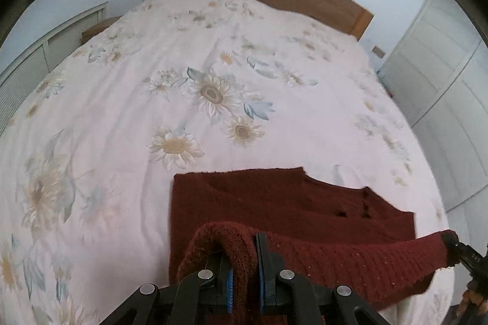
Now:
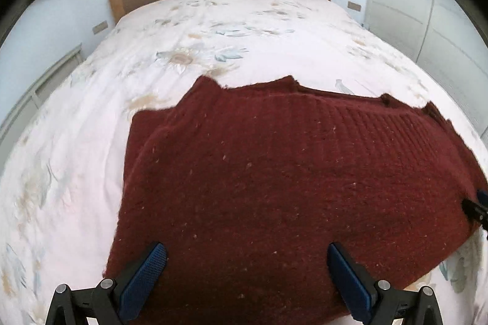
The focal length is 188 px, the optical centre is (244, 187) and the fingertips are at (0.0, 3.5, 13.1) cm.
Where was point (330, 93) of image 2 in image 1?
[324, 184]
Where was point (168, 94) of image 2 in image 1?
[201, 146]
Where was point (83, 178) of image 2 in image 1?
[118, 211]
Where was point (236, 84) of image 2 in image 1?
[260, 162]
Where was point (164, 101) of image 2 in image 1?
[198, 155]
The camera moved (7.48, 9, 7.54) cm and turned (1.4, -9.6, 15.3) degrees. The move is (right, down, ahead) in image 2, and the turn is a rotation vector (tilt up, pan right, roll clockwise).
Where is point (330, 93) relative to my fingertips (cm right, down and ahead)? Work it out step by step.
Match in image 1: (324, 184)
Lens distortion: too large to triangulate
Estimated depth ≈ 22.4 cm
Right of the camera ≈ 12.3 cm
Down from the camera ≈ -13.4 cm
From the fingertips = (right, down, depth) − fingertips = (12.3, -13.4, 22.4) − (0.0, 3.5, 13.1) = (12.3, -16.9, 9.3) cm
Between the fingers? no
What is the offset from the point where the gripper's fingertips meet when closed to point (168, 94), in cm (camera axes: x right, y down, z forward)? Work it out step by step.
Match in image 1: (201, 146)
Lens distortion: too large to triangulate
Estimated depth ≈ 23.6 cm
Right of the camera ≈ -11.1 cm
Down from the camera ≈ -13.6 cm
From the fingertips = (right, down, depth) − fingertips = (-11.1, -13.6, 23.6) − (0.0, 3.5, 13.1) = (-11.1, -17.1, 10.5) cm
Between the fingers? no
